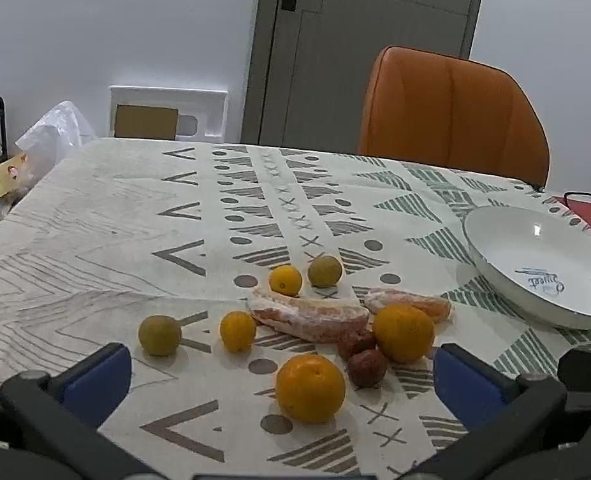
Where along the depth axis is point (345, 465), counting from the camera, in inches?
9.0in
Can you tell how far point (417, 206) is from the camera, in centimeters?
53.8cm
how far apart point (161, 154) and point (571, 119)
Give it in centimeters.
121.1cm
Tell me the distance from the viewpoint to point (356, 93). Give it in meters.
1.808m
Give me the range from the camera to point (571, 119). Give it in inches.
47.9in
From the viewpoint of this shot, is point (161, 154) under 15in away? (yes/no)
No
